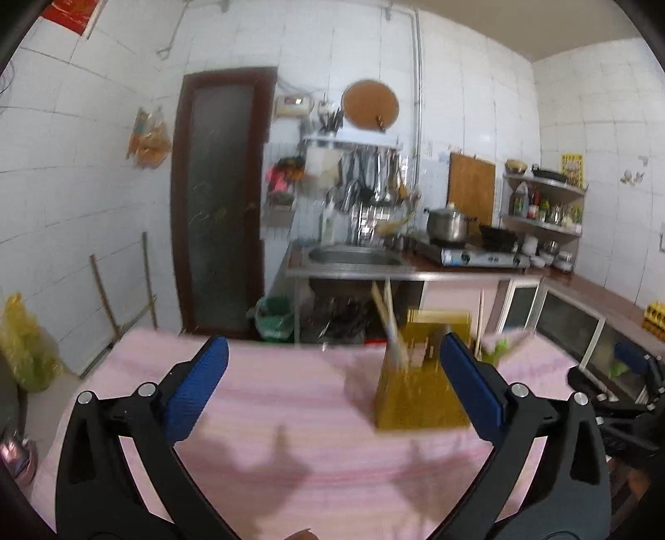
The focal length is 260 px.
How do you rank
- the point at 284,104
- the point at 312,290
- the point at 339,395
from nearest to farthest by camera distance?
1. the point at 339,395
2. the point at 312,290
3. the point at 284,104

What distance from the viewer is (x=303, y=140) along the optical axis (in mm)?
1359

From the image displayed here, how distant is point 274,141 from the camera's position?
54.95 inches

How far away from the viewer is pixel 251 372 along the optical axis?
16.54 inches

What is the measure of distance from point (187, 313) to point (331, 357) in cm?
158.4

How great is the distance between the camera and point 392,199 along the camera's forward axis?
1.502 m

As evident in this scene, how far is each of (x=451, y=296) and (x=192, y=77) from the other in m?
2.095

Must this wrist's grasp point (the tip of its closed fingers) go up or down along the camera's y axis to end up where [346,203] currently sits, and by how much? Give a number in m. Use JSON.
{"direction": "up", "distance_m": 0.387}

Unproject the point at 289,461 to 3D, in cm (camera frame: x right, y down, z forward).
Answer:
(-5.6, 25.2, 25.6)

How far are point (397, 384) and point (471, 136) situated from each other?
6.202 ft

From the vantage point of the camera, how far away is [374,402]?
36.7 cm

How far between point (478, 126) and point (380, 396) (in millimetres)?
1980

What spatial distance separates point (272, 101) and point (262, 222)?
769 mm

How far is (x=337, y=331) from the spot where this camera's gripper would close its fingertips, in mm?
1399

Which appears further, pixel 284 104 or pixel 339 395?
pixel 284 104

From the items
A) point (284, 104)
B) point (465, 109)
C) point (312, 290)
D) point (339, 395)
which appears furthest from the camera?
point (465, 109)

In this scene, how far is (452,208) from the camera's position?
128.1cm

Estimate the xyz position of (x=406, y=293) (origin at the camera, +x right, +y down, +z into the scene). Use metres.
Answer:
(0.372, 0.145, 1.250)

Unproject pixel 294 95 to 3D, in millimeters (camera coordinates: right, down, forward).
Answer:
(-230, -1024, 1300)

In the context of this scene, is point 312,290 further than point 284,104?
No

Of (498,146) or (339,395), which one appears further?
(498,146)

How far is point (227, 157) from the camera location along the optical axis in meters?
1.405

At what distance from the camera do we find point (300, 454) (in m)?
0.269

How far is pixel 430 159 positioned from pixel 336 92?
755mm

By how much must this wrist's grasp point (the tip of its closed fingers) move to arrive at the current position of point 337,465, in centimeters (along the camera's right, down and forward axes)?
(0.6, 22.2, 12.6)

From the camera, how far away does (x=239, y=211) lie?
1.509 metres

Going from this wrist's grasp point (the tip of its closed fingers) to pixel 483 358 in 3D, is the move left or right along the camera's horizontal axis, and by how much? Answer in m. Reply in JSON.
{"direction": "right", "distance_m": 0.215}
